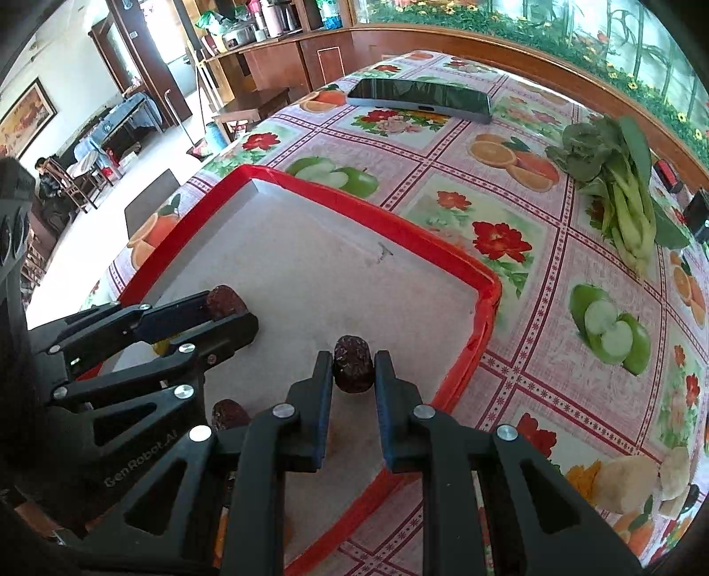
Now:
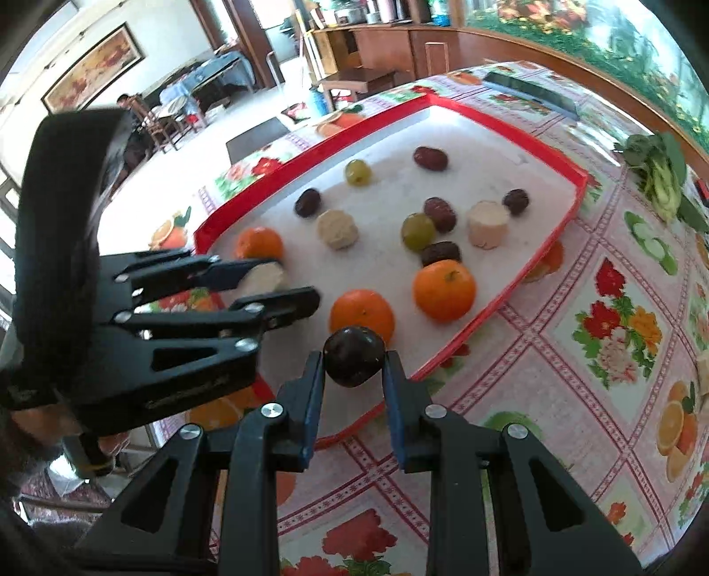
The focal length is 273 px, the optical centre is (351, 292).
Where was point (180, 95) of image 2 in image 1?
[91, 150]
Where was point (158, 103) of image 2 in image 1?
[74, 160]
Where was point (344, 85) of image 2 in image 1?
[235, 116]
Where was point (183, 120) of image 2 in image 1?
[99, 175]
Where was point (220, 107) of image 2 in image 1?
[132, 153]
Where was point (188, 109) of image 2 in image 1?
[101, 163]
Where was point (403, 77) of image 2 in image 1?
[297, 92]
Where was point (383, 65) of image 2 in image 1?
[278, 83]
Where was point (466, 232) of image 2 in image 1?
hidden
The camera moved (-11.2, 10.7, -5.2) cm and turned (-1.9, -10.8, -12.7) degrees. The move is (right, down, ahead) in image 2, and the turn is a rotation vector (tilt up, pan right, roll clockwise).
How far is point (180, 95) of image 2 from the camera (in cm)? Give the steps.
In image 1: (91, 150)
Lens distortion: too large to triangulate
Depth ≈ 200.5 cm
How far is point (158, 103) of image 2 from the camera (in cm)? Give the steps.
In image 1: (74, 160)
Lens distortion: too large to triangulate
Depth ≈ 231.9 cm
